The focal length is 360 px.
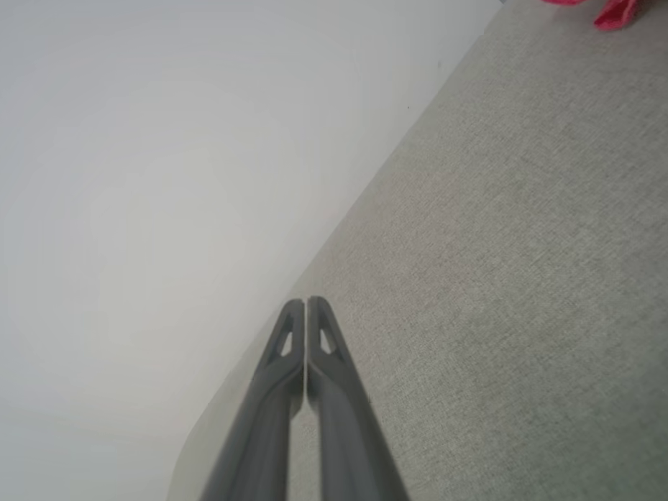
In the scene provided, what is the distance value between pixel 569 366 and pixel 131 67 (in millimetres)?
538

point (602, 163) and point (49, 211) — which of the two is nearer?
point (602, 163)

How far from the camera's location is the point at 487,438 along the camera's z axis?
0.17 m

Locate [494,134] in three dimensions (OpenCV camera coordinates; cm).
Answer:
(11.1, -8.1, 25.5)

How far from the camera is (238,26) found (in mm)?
456

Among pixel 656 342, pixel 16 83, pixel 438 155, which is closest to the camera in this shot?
pixel 656 342

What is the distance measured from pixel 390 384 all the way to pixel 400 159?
0.23m

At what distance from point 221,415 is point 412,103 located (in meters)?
0.55

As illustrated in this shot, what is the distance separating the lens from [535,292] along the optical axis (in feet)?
0.58

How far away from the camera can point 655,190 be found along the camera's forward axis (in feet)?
0.50

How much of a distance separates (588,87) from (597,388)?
0.529 ft

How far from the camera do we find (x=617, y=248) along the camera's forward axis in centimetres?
15.6

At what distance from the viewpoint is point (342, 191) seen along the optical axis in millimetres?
621

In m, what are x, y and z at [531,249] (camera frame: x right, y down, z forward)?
(0.100, -0.001, 0.189)

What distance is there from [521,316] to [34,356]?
81.0cm

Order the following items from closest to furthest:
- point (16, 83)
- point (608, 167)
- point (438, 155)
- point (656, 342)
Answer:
1. point (656, 342)
2. point (608, 167)
3. point (438, 155)
4. point (16, 83)

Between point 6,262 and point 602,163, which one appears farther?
point 6,262

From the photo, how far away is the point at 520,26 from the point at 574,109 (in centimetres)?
14.0

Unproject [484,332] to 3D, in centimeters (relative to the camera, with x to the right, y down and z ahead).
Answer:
(7.7, 4.2, 19.1)

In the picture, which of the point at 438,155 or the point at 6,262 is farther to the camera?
the point at 6,262

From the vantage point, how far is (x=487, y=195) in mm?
232

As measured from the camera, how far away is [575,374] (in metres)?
0.15

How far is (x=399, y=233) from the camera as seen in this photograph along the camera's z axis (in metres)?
0.29
